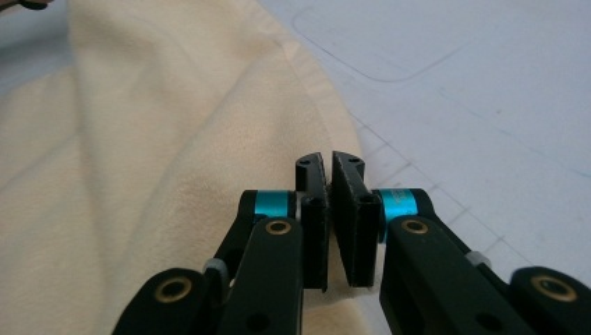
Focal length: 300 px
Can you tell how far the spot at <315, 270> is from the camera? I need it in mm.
The spot at <315, 270> sits about 84 millimetres away.
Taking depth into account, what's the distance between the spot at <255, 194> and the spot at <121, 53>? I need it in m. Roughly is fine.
About 0.24 metres, straight-line.
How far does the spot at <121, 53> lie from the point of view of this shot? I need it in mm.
Looks like 260 millimetres.
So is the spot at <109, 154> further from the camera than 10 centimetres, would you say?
Yes.
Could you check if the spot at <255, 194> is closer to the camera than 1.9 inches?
No.
